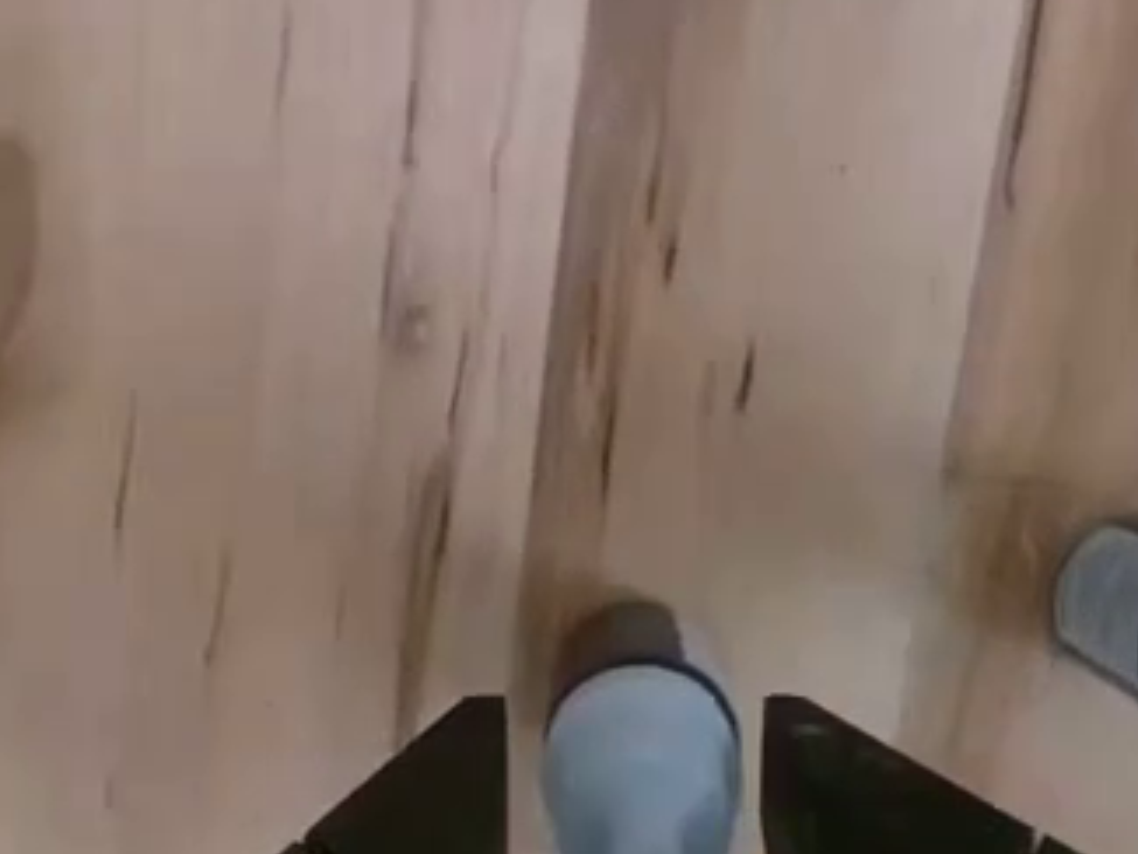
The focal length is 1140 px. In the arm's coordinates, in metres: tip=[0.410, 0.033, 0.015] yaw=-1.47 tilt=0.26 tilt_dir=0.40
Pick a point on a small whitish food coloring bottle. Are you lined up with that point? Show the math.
Small whitish food coloring bottle: pixel (639, 754)
Spot straight below the gripper: (636, 738)
Error right in the picture ≈ 0.000 m
Error up in the picture ≈ 0.003 m
Picture right, in the arm's axes = (cos(yaw), sin(yaw)) = (cos(-1.47), sin(-1.47)) = (0.101, -0.995)
Picture up, in the arm's axes = (-sin(yaw), cos(yaw)) = (0.995, 0.101)
Move = error right × picture right + error up × picture up = 0.000 × (0.101, -0.995) + 0.003 × (0.995, 0.101) = (0.003, 0.000) m
Goal = tip + move = (0.410, 0.033) + (0.003, 0.000) = (0.413, 0.033) m
Length of the move = √(0.003² + 0.000²) = 0.003 m
Lined up (within 0.02 m)? 0.003 < 0.02, so yes
